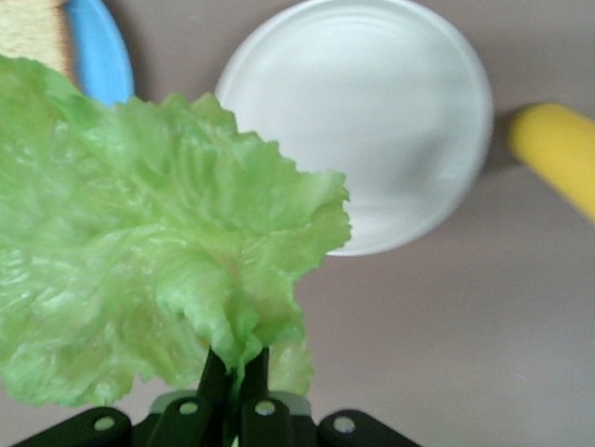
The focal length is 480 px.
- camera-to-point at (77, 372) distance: 6.5 in.
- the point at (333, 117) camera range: 14.2 in.
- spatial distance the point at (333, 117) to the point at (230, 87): 3.2 in.
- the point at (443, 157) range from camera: 14.6 in.
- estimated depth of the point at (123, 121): 5.5 in.
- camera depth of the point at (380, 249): 15.6 in.
